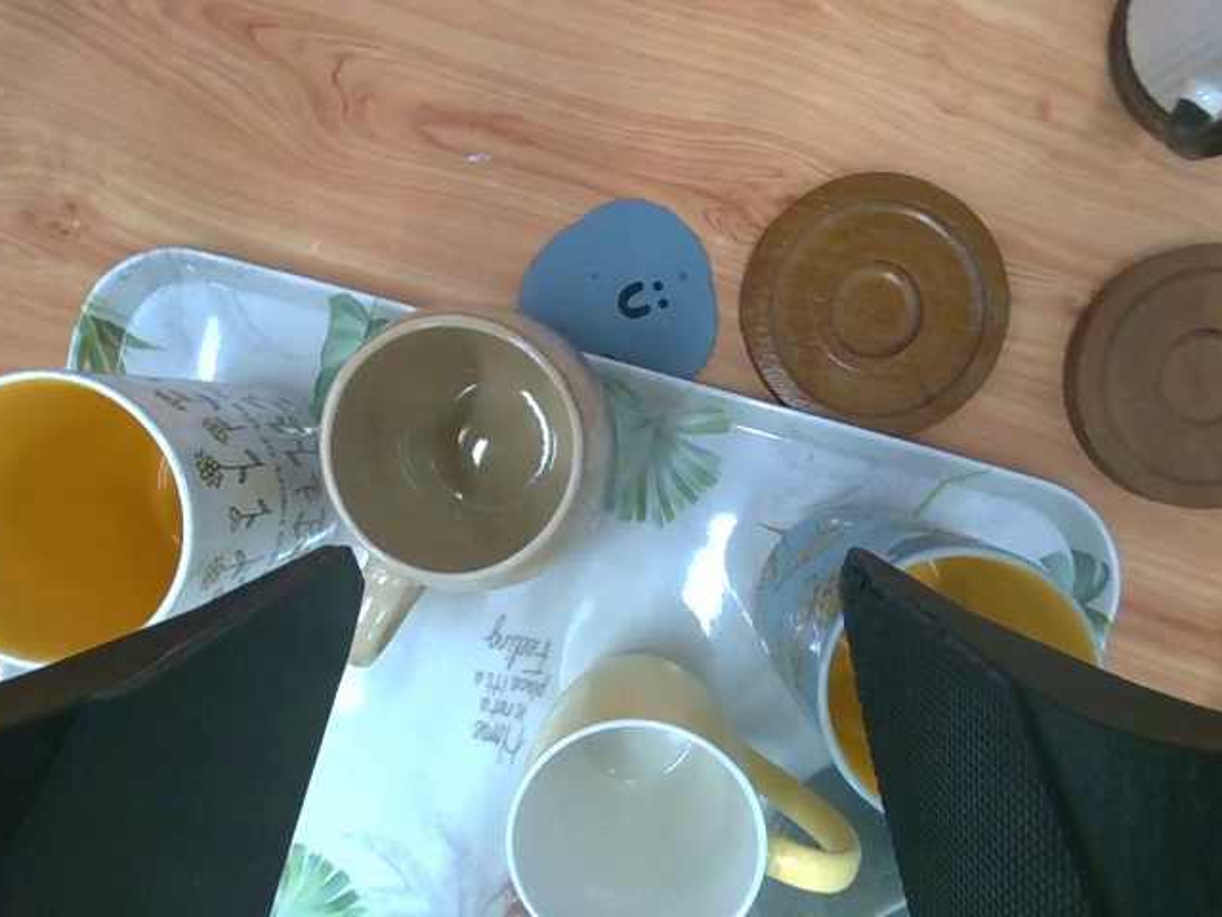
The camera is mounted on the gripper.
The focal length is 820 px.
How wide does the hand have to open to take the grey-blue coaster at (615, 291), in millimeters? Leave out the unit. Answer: 78
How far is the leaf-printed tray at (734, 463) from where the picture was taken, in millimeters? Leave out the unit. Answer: 348
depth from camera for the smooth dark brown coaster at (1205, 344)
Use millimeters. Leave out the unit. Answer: 339
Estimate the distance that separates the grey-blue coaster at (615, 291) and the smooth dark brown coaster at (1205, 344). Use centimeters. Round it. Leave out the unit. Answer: 25
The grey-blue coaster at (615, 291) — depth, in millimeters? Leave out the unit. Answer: 347
